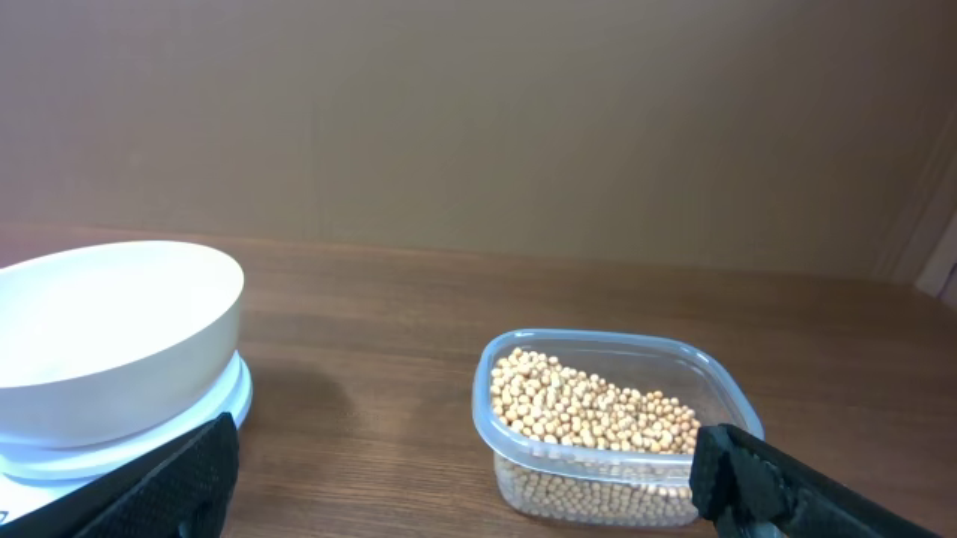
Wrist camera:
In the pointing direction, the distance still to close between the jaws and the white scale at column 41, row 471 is 11.6 cm.
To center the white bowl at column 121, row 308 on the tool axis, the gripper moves 26.6 cm to the left and 10.6 cm down.
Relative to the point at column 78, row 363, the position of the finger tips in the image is lower.
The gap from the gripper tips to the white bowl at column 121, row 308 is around 37.5 cm.
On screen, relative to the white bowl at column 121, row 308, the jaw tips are lower.
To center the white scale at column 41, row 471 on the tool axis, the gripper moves 23.3 cm to the left and 13.6 cm down.
